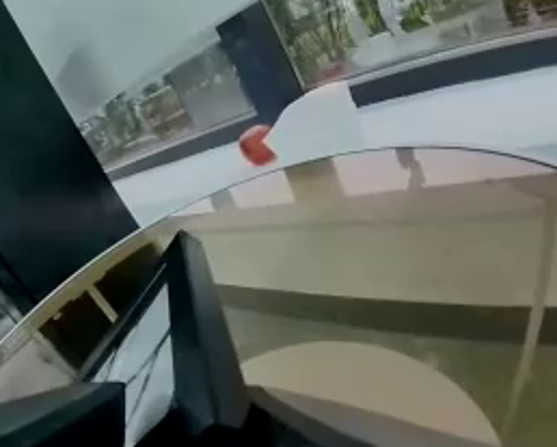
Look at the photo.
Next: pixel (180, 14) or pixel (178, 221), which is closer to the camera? pixel (178, 221)
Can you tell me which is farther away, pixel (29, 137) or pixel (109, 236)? pixel (109, 236)
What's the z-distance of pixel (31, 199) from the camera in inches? about 24.1 inches
